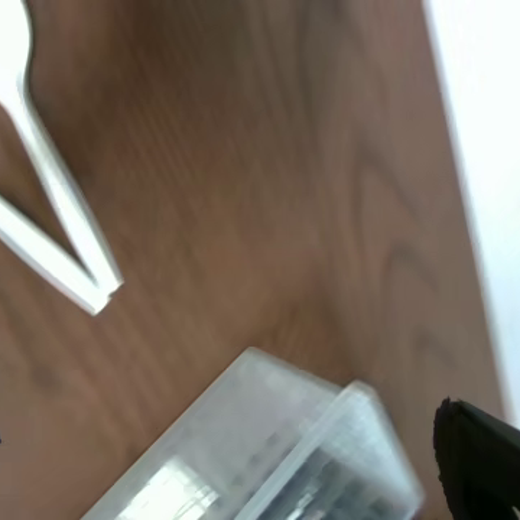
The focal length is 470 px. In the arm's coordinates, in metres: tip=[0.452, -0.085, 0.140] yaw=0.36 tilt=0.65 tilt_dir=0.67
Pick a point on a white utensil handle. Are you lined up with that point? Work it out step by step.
White utensil handle: pixel (6, 221)
Going straight down, the gripper lands at: (12, 261)
Error right in the picture ≈ -0.001 m
Error up in the picture ≈ 0.018 m
Picture right, in the arm's axes = (cos(yaw), sin(yaw)) = (cos(0.36), sin(0.36)) = (0.936, 0.352)
Picture up, in the arm's axes = (-sin(yaw), cos(yaw)) = (-0.352, 0.936)
Move = error right * picture right + error up * picture up = -0.001 * (0.936, 0.352) + 0.018 * (-0.352, 0.936) = (-0.007, 0.016) m
Target = tip + move = (0.452, -0.085) + (-0.007, 0.016) = (0.445, -0.069) m
Length of the move = sqrt((-0.007)^2 + 0.016^2) = 0.017 m
Lined up (within 0.02 m)? 0.017 < 0.02, so yes
